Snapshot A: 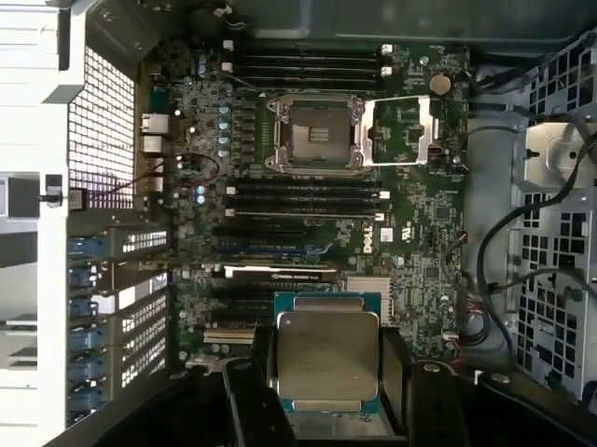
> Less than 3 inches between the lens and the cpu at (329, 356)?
no
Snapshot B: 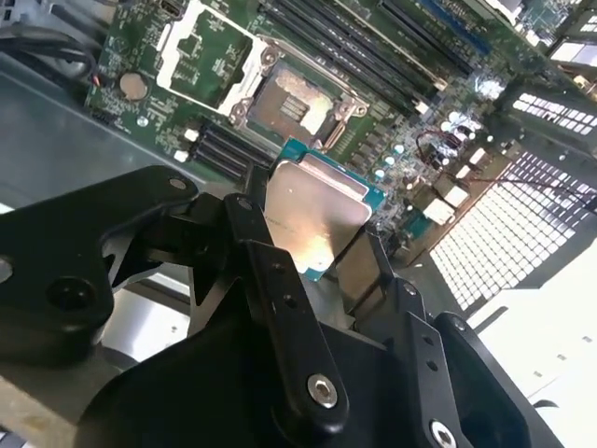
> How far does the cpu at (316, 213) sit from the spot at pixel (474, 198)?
About 8.6 inches.
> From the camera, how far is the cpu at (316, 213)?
5.4 inches, roughly.
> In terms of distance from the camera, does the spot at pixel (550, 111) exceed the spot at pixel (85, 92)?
no
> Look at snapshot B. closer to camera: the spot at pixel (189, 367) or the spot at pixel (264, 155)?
The closer one is the spot at pixel (189, 367).
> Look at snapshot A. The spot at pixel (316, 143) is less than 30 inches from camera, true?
yes
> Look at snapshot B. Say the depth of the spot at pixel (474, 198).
12.0 inches, roughly.
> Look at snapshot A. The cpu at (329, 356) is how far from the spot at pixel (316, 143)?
It's about 9.4 inches.
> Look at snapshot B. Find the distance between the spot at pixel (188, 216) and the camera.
The spot at pixel (188, 216) sits about 4.0 inches away.
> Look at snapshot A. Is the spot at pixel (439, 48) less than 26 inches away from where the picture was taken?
yes
